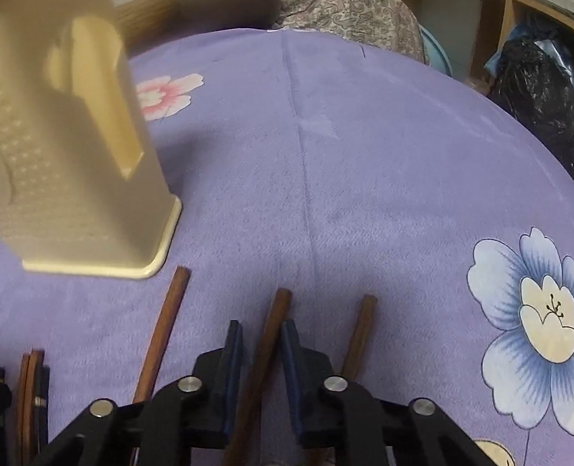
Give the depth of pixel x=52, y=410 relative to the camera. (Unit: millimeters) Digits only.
95

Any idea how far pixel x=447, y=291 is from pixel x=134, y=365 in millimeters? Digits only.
164

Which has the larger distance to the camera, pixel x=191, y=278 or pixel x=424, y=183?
pixel x=424, y=183

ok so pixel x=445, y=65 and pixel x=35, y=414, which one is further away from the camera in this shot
pixel x=445, y=65

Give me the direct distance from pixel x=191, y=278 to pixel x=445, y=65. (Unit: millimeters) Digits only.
1014

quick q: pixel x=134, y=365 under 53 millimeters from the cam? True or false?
False

